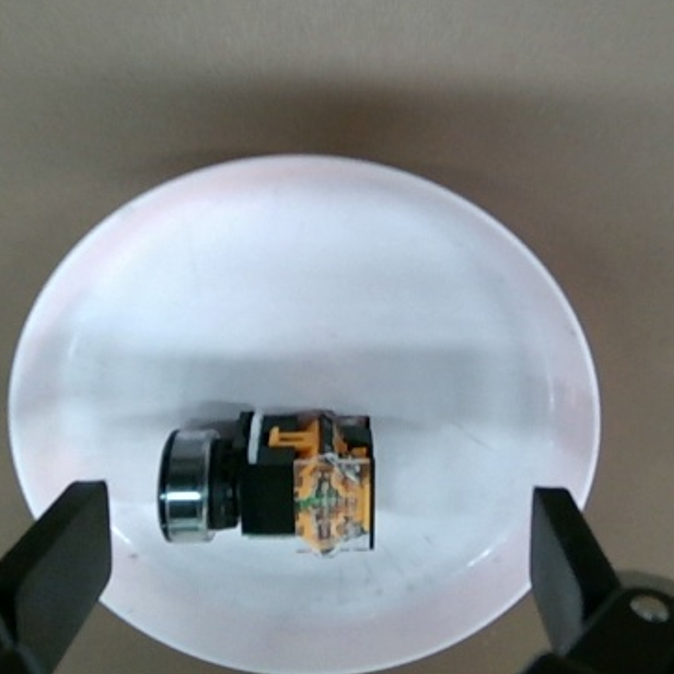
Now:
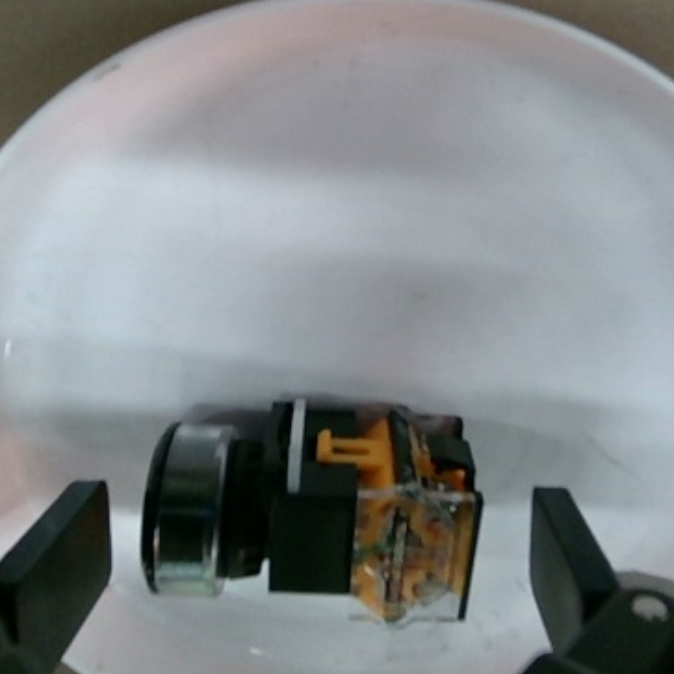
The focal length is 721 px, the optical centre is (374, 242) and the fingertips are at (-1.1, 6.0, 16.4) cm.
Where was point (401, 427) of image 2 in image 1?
[327, 424]
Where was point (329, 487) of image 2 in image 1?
[276, 460]
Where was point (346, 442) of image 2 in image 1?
[289, 434]
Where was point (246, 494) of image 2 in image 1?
[223, 470]
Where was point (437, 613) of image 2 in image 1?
[355, 545]
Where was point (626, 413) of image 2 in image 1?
[476, 405]
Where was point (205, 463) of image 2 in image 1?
[195, 453]
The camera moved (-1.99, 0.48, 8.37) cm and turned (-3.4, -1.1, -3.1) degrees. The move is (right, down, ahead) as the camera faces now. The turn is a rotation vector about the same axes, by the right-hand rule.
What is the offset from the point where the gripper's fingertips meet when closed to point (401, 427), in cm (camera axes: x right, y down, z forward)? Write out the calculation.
Match in image 1: (327, 424)
Lens distortion: small
Without the rotation = (327, 424) rotated by (3.4, 1.1, 3.1) degrees = (333, 377)
Disparity in x = 333 - 401 = -68 px
Pixels from centre = 333 - 374 = -41 px
Depth = (focal length × move right - pixels from centre × move ahead) / disparity = (721 × (-1.99) - (-41) × 8.37) / (-68) = (-1434.79 - (-343.17)) / (-68) = -1091.62 / (-68) = 16.1 cm
Right of the camera = (x - centre x) × depth / focal length = (401 - 374) × 16.1 / 721 = 0.6 cm
Down from the camera = (y - centre y) × depth / focal length = (427 - 242) × 16.1 / 721 = 4.1 cm
Offset = (right, down, depth) - fingertips = (0.6, 4.1, 16.1) - (-1.1, 6.0, 16.4) = (1.7, -1.9, -0.3) cm
Between the fingers? no
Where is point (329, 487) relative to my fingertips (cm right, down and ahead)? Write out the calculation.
Match in image 1: (276, 460)
Lens distortion: small
Without the rotation = (276, 460) rotated by (3.4, 1.1, 3.1) degrees = (281, 408)
Disparity in y = 408 - 487 = -79 px
Pixels from centre = 408 - 242 = 166 px
Depth = (focal length × move down - pixels from centre × move ahead) / disparity = (721 × 0.48 - 166 × 8.37) / (-79) = (346.08 - 1389.42) / (-79) = -1043.34 / (-79) = 13.2 cm
Right of the camera = (x - centre x) × depth / focal length = (329 - 374) × 13.2 / 721 = -0.8 cm
Down from the camera = (y - centre y) × depth / focal length = (487 - 242) × 13.2 / 721 = 4.5 cm
Offset = (right, down, depth) - fingertips = (-0.8, 4.5, 13.2) - (-1.1, 6.0, 16.4) = (0.3, -1.5, -3.2) cm
Between the fingers? no
